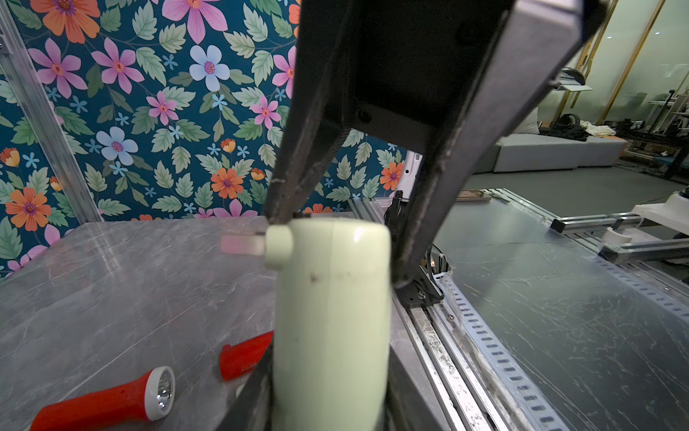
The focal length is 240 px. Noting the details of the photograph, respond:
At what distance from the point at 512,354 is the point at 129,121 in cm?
87.8

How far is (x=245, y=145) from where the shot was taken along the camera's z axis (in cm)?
63.4

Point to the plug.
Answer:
(278, 246)

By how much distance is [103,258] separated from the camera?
540 millimetres

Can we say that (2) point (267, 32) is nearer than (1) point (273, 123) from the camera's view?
Yes

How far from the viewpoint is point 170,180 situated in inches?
25.26

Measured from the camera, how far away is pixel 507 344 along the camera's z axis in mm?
369

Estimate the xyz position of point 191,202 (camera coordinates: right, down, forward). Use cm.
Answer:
(-39.7, -3.7, 67.6)

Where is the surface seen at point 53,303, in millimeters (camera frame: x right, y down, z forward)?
(-494, 143, 424)

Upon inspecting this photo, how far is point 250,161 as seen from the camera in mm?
653

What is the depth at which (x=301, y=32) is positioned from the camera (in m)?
0.07

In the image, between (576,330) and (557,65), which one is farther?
(576,330)

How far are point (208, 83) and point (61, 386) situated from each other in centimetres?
56.2

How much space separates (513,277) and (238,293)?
55.9 centimetres

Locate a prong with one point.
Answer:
[242, 244]

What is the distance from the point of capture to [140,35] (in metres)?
0.51

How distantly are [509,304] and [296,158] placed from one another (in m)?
0.52

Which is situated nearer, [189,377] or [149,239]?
[189,377]

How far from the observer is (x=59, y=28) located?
0.49 m
